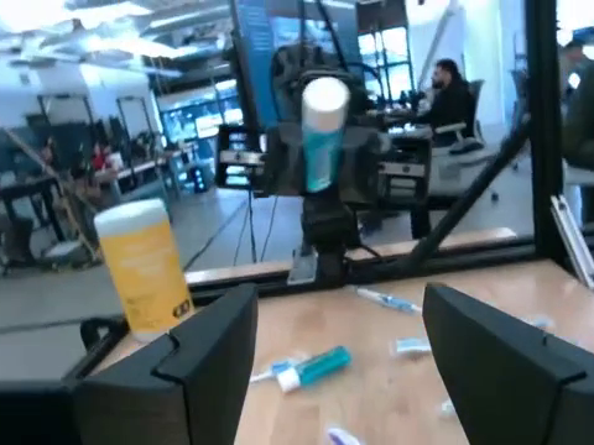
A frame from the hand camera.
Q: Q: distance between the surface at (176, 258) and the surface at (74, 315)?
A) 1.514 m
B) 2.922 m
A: B
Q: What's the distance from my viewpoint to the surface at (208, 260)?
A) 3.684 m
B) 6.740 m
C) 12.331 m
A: A
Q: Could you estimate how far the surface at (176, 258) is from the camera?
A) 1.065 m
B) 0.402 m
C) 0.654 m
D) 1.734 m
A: C
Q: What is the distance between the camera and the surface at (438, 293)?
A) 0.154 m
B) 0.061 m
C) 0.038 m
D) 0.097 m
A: D
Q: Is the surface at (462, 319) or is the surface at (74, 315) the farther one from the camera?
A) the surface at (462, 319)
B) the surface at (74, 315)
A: B
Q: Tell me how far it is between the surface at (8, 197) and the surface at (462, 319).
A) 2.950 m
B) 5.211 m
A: B
